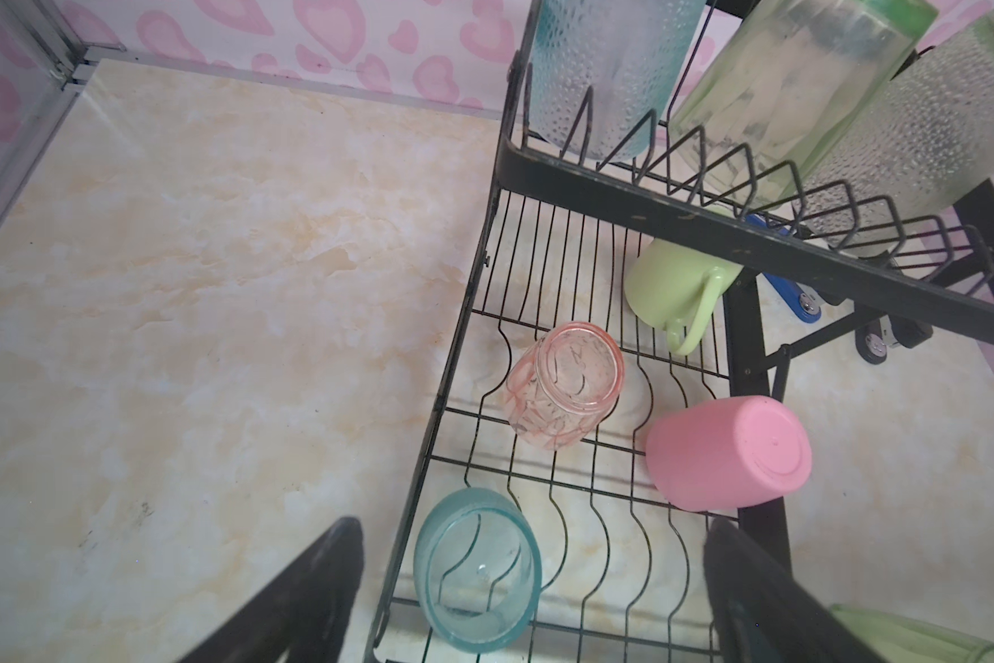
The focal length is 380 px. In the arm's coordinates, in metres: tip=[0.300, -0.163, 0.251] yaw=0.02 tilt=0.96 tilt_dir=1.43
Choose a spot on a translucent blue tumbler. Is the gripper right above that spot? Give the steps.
Translucent blue tumbler: pixel (476, 571)
Going straight down, the gripper lands at: (456, 537)
Error right in the image ≈ 0.018 m
Error up in the image ≈ -0.022 m
Image right, in the arm's axes = (cos(yaw), sin(yaw)) = (cos(0.02), sin(0.02)) = (1.000, 0.020)
Image up, in the arm's axes = (-sin(yaw), cos(yaw)) = (-0.020, 1.000)
Move = error right · image right + error up · image up = 0.018 · (1.000, 0.020) + (-0.022) · (-0.020, 1.000) = (0.018, -0.022) m
New position = tip + move = (0.300, -0.163) + (0.018, -0.022) = (0.318, -0.185) m
Distance to move = √(0.018² + (-0.022)²) = 0.028 m
Lined up (within 0.02 m)? 0.028 ≥ 0.02, so no
